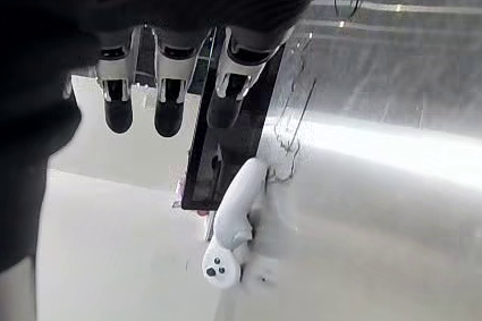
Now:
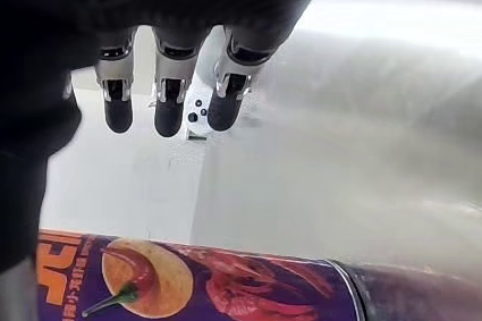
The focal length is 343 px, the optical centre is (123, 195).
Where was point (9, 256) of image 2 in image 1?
on the gripper
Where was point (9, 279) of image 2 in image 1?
on the gripper
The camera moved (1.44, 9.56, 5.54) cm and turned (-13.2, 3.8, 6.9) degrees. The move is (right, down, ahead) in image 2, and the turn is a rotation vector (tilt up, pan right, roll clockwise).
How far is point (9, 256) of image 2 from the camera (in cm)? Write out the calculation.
Match in image 1: it moves with the camera, so can't triangulate
Depth by eye ≈ 6.7 cm
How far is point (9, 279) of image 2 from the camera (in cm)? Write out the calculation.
Match in image 1: it moves with the camera, so can't triangulate
Depth by eye ≈ 6.9 cm
